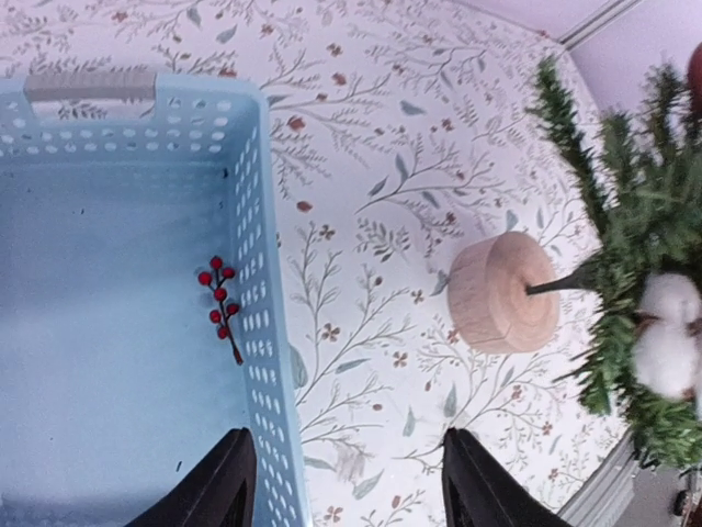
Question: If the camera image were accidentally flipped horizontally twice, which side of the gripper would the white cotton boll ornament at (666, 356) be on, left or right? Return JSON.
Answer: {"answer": "right"}

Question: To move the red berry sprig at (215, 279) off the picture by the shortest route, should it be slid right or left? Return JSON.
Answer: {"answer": "left"}

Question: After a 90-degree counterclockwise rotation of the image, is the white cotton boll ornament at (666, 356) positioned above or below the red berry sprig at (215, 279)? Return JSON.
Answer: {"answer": "above"}

